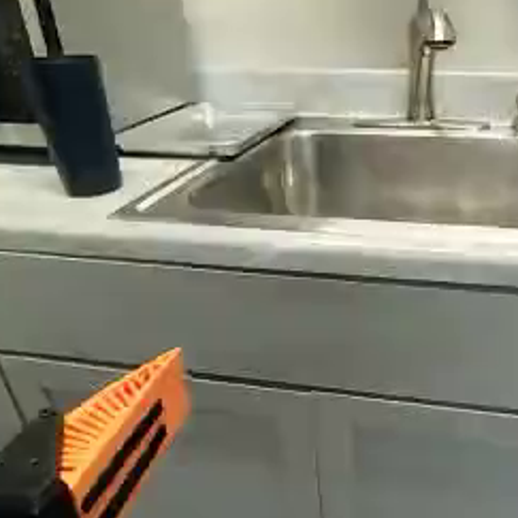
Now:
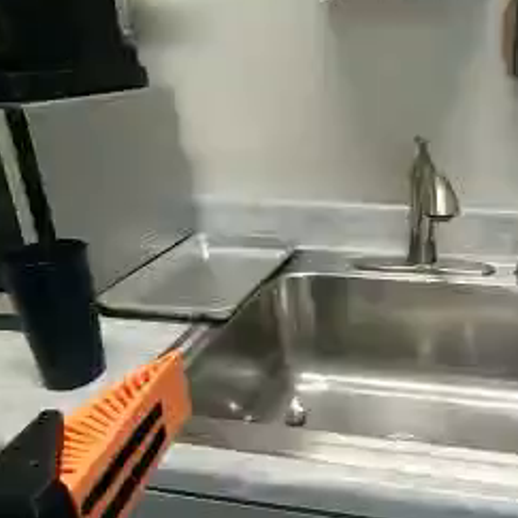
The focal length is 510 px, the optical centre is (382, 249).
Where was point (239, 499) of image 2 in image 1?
[254, 268]
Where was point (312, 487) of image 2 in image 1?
[322, 252]
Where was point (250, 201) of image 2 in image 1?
[252, 69]
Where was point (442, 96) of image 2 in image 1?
out of view
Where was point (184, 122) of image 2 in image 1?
out of view
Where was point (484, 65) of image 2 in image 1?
out of view
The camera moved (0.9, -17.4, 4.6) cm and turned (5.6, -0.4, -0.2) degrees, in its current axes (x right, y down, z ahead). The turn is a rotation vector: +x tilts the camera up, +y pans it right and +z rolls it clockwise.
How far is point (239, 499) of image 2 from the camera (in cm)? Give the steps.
In image 1: (254, 268)
Lens distortion: small
Without the rotation = (254, 268) rotated by (-5.6, 0.4, 0.2) degrees = (257, 318)
Shift in y = 318 - 499 = -181 px
Pixels from centre = 318 - 249 = 69 px
Depth = (focal length * move down - pixels from centre * move ahead) / shift = (510 * (-17.4) - 69 * 4.6) / (-181) = (-8874 - 317.4) / (-181) = -9191.4 / (-181) = 50.8 cm
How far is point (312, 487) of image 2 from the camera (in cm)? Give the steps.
In image 1: (322, 252)
Lens distortion: small
Without the rotation = (322, 252) rotated by (-5.6, 0.4, 0.2) degrees = (325, 302)
Shift in y = 302 - 487 = -185 px
Pixels from centre = 302 - 249 = 53 px
Depth = (focal length * move down - pixels from centre * move ahead) / shift = (510 * (-17.4) - 53 * 4.6) / (-185) = (-8874 - 243.8) / (-185) = -9117.8 / (-185) = 49.3 cm
